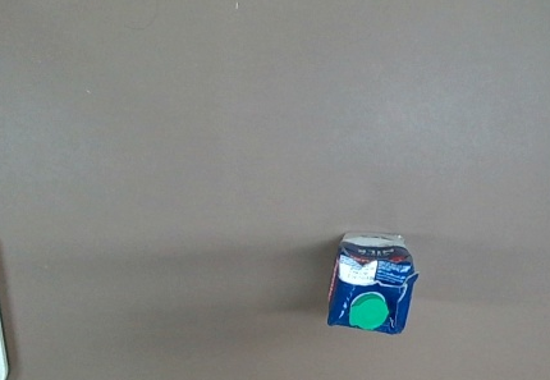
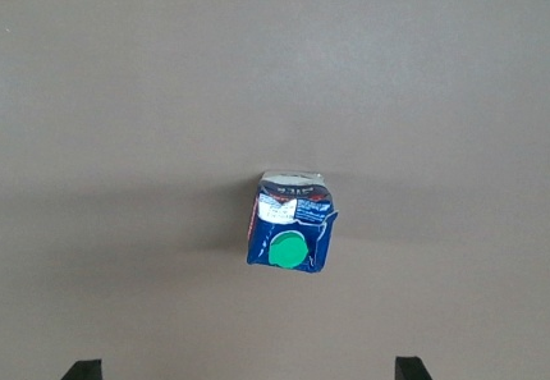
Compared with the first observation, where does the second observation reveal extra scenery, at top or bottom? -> bottom
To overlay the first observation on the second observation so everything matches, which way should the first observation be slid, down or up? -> up
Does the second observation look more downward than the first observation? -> yes
